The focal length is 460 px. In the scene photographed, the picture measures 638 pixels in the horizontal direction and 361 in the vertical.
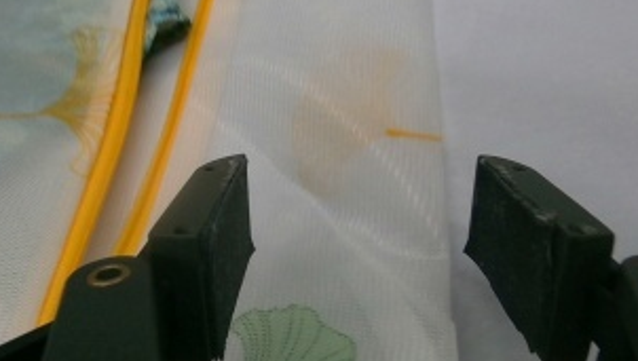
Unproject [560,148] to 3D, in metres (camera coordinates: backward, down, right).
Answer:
(-0.153, -0.011, 0.082)

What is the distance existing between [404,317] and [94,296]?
0.092m

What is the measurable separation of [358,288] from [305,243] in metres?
0.021

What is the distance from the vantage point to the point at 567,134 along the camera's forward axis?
154 mm

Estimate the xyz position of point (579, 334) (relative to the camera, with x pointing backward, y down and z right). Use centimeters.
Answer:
(-7.5, 2.6, 4.4)

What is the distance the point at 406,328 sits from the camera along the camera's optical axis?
0.433 feet

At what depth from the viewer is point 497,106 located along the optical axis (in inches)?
6.46

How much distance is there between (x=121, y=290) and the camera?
0.211ft

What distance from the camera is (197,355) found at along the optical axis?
0.074 m

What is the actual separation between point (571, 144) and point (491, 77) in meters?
0.038

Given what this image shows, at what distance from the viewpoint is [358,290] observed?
0.139 m

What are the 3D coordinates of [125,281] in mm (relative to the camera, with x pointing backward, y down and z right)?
(-66, 14, -27)

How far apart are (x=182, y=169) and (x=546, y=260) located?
0.421 feet

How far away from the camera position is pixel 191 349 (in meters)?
0.074

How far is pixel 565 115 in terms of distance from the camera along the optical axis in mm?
158

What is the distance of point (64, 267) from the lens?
0.150 metres

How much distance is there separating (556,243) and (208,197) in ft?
0.192

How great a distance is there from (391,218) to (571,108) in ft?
0.250
